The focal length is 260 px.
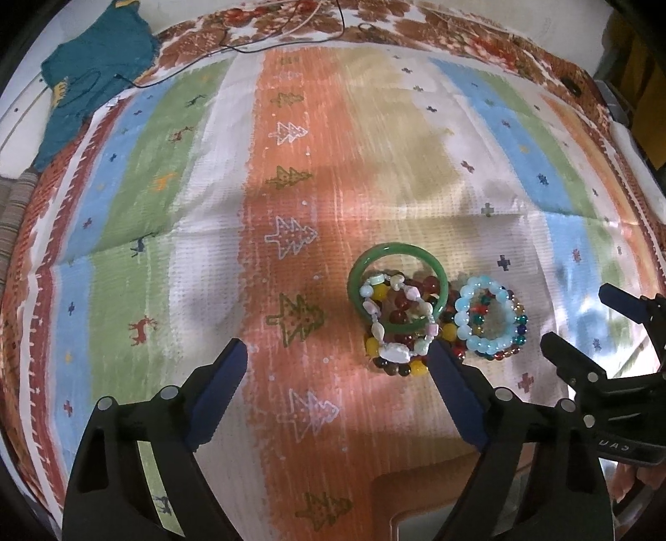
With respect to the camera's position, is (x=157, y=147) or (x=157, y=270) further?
(x=157, y=147)

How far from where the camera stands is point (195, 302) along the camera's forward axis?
0.177 meters

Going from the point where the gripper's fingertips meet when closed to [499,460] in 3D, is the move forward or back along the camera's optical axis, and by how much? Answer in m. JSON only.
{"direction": "back", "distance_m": 0.086}

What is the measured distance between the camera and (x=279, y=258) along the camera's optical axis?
19.7 centimetres

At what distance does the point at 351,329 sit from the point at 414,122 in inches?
9.93

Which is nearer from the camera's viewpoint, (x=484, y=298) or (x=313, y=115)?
(x=484, y=298)

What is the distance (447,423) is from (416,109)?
350 mm

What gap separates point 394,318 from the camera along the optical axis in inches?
6.91

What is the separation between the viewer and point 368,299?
6.96 inches

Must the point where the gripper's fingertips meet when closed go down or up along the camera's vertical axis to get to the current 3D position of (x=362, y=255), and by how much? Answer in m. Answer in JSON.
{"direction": "up", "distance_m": 0.050}

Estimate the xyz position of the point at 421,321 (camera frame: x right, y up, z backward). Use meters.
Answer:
(0.056, -0.031, -0.163)

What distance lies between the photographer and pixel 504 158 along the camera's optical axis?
254mm

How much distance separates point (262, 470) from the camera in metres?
0.134

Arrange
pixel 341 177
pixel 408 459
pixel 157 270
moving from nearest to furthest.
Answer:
pixel 408 459 < pixel 157 270 < pixel 341 177

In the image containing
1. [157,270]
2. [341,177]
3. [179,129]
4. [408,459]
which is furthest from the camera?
[179,129]

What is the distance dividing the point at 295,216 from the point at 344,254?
53 mm

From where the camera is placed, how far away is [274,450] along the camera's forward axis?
14.2cm

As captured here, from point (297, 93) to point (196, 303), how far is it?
0.282 m

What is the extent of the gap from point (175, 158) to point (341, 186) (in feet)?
0.648

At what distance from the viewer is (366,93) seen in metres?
0.279

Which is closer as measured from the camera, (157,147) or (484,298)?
(484,298)

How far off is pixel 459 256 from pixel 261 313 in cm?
16.9

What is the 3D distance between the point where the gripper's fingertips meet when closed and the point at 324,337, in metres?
0.049

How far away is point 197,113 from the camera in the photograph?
0.258 m

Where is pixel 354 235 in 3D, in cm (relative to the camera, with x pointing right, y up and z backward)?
(1.4, 3.2, -20.8)

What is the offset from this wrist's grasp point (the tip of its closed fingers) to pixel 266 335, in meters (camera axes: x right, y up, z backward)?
(-0.050, -0.009, -0.043)

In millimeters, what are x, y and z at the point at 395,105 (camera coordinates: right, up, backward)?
(74, 218, -273)
